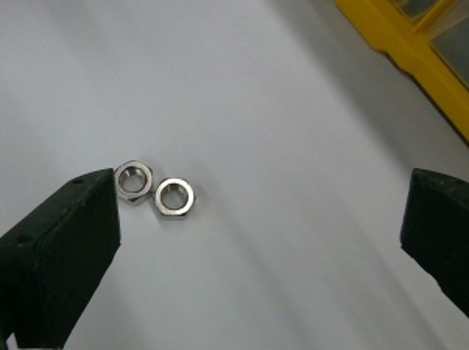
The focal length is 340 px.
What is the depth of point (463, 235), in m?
0.077
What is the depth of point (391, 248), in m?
0.198
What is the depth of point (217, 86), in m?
0.219
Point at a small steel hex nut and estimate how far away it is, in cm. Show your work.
Pixel: (133, 168)
Edge pixels: (134, 161), (134, 203)
Apparent size = 203 − 161 = 42 px
Real size ≈ 2.3 cm
Depth = focal length × real size ÷ apparent size = 340 × 2.3 ÷ 42 = 18.6 cm
